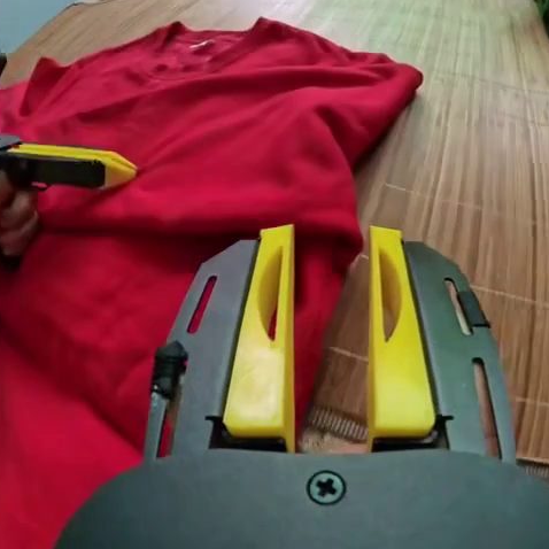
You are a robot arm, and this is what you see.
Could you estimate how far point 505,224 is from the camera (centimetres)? 18.6 cm
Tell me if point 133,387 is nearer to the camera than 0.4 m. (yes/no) Yes
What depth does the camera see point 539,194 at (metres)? 0.187 m
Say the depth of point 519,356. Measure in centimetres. 14.9 cm
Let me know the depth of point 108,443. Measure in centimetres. 18.9 cm
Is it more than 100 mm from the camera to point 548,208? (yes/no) Yes
